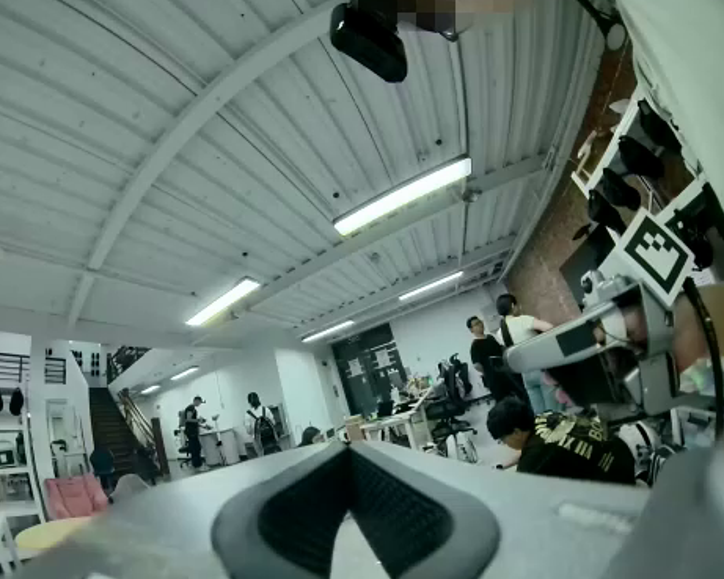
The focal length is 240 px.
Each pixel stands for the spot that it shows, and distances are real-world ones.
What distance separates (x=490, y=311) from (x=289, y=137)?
500.5 centimetres

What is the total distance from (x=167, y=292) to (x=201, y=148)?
174.2 centimetres

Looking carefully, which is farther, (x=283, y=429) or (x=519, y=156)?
(x=283, y=429)

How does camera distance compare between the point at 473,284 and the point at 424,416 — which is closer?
the point at 424,416

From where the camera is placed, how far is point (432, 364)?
4.715 meters

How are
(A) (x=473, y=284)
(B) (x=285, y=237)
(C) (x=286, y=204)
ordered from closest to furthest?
1. (C) (x=286, y=204)
2. (B) (x=285, y=237)
3. (A) (x=473, y=284)

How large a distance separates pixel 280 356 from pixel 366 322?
1863 millimetres

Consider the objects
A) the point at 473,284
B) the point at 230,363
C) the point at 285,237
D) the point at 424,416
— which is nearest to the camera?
the point at 285,237

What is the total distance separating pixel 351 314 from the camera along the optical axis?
4.457 m

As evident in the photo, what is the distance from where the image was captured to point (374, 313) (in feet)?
15.252

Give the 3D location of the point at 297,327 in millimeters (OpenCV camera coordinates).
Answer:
(-1311, 761, 4664)

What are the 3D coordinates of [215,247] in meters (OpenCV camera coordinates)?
(-1.428, -0.453, 2.098)

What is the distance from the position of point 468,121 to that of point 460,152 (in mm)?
312

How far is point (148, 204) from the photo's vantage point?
4.512 ft

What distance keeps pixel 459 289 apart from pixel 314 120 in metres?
4.446

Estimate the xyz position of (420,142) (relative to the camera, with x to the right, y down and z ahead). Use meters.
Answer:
(0.490, -1.223, 1.829)

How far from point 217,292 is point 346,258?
1.762m

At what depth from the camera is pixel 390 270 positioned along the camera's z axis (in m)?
3.847

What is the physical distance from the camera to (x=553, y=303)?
126.29 inches

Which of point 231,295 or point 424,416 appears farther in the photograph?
point 424,416

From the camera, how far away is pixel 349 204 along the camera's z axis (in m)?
2.275

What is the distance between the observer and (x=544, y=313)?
140.64 inches

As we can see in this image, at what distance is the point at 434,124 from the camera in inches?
66.73
